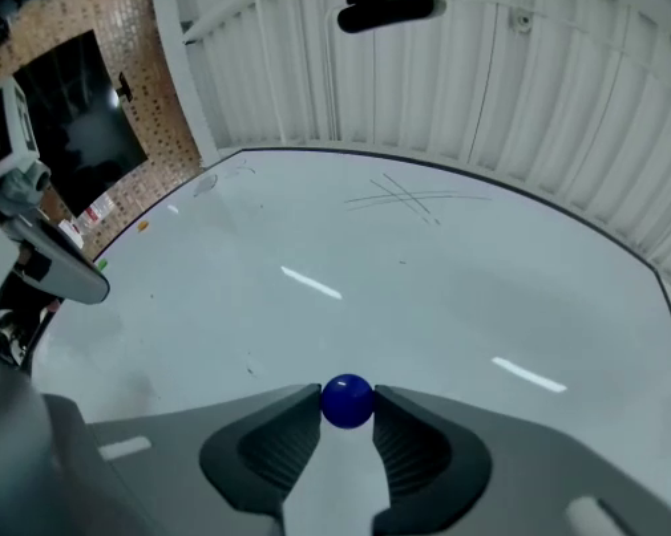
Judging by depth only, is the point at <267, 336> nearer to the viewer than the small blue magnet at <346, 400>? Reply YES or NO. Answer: NO
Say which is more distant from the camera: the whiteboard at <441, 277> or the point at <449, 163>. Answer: point at <449, 163>
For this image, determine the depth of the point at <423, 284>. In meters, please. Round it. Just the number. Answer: 0.18
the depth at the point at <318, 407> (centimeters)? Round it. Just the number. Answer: 10
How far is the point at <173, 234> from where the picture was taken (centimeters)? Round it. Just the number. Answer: 32
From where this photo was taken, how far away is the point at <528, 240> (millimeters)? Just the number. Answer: 205
